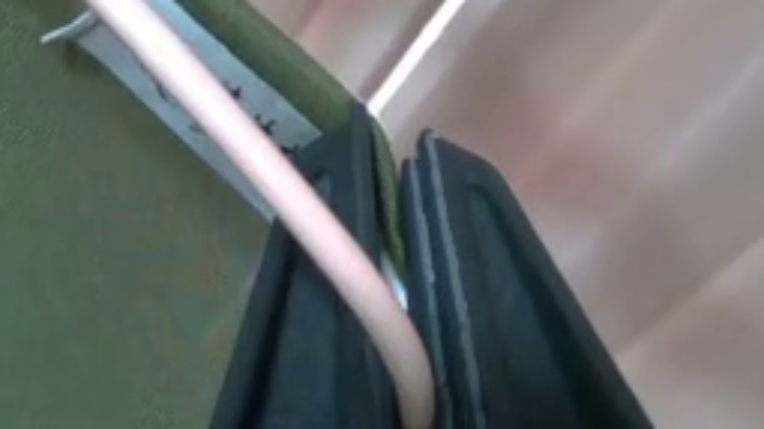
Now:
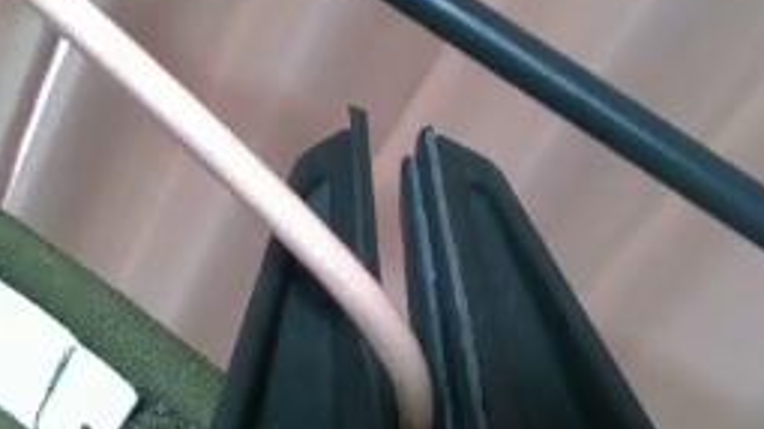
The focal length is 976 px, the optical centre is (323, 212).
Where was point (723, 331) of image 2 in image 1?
out of view
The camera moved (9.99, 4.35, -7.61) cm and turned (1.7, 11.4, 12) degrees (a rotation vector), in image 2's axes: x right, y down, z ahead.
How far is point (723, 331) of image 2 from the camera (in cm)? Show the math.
In image 1: out of view, so can't triangulate
Depth ≈ 71.4 cm
